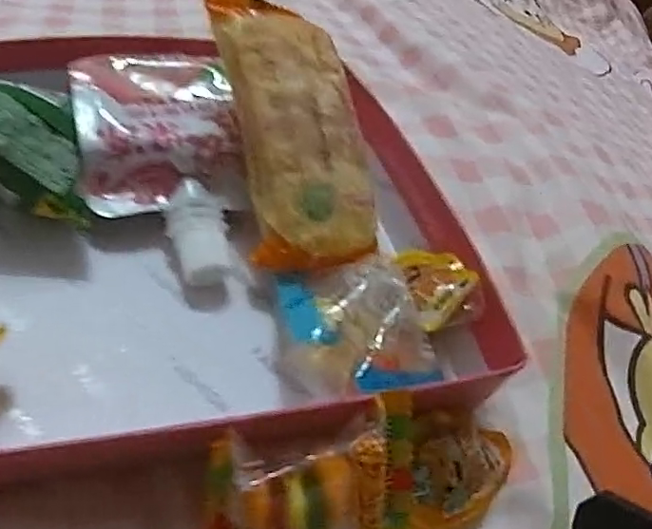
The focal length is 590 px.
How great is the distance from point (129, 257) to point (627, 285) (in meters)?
0.221

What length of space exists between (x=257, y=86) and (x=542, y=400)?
0.490 ft

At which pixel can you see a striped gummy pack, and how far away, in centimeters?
(297, 521), 12.4 centimeters

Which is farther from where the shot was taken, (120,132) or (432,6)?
(432,6)

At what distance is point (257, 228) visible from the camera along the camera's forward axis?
20.7 centimetres

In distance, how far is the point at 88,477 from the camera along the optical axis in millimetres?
131

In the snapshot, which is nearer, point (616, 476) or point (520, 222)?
point (616, 476)

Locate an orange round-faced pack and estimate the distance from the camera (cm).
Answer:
(459, 469), 16.2 cm

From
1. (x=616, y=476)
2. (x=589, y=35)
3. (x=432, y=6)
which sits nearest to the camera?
(x=616, y=476)

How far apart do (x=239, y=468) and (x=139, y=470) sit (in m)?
0.036

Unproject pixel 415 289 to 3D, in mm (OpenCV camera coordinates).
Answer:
(29, 7, 190)

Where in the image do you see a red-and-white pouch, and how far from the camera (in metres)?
(145, 141), 0.181 metres

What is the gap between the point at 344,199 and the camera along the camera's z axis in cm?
19.0

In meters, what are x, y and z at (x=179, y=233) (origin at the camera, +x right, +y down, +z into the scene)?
(-0.046, -0.011, 0.181)

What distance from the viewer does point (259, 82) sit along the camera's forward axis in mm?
184

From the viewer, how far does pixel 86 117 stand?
17.8cm

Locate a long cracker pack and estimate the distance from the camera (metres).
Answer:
[297,132], 0.185 metres

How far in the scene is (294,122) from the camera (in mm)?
186

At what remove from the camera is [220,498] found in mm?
116

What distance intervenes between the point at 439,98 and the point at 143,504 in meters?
0.300

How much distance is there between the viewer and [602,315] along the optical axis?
0.245 m
